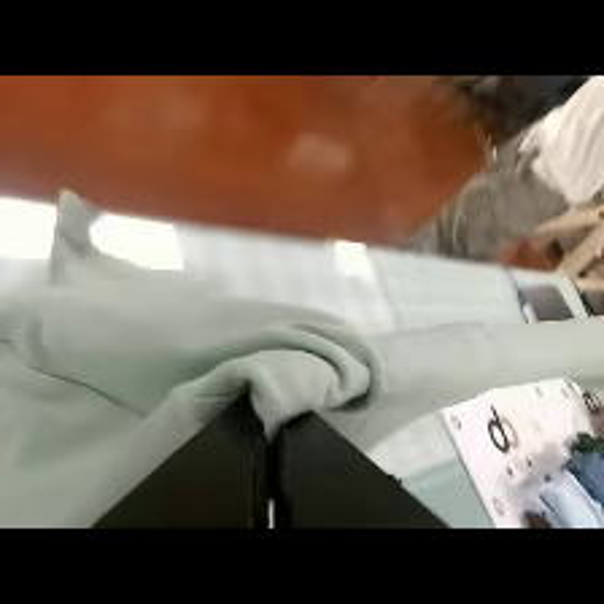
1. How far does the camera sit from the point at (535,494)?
987 mm
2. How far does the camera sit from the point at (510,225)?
1876 mm
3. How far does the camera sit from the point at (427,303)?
1177 mm
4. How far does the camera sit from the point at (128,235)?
737 mm
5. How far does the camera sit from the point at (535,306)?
1502 mm
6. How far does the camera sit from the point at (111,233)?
722 mm
